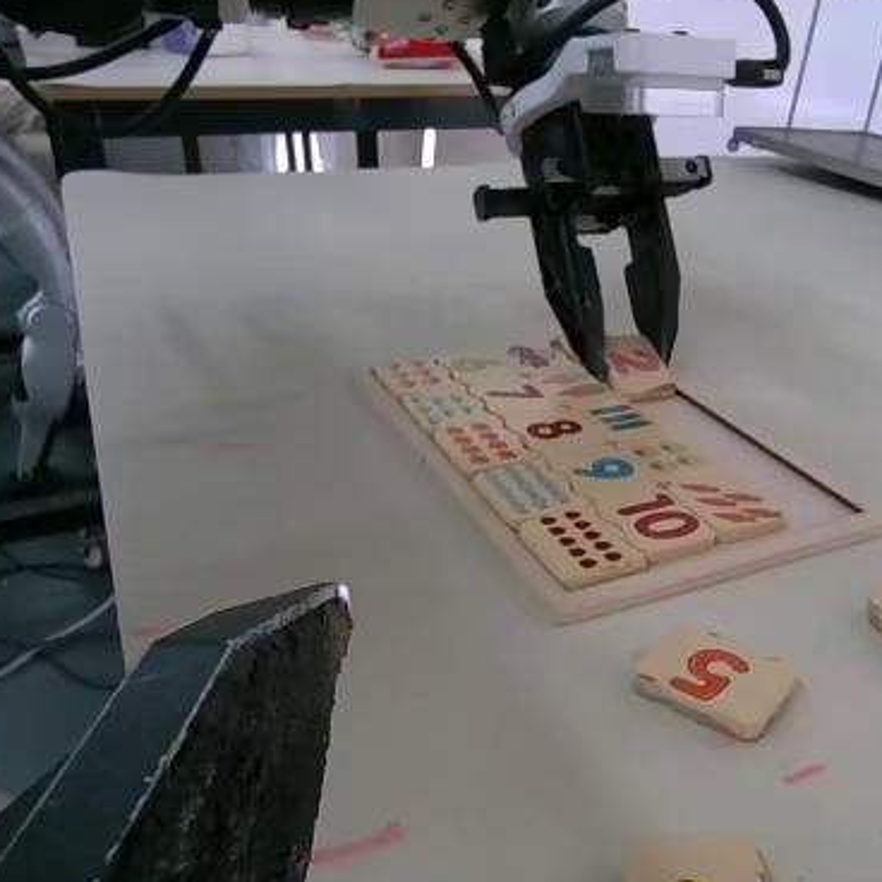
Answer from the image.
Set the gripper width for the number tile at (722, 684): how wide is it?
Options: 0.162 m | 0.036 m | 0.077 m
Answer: 0.036 m
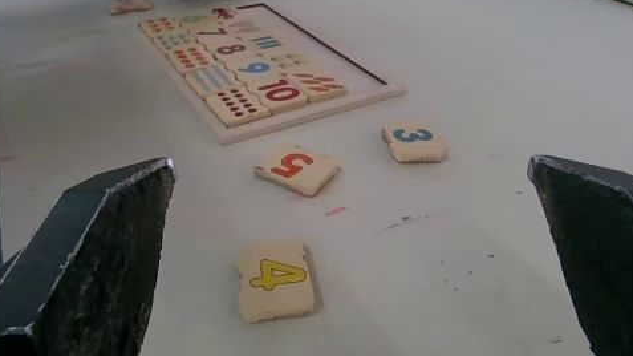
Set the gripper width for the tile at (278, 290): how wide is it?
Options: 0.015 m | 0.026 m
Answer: 0.026 m
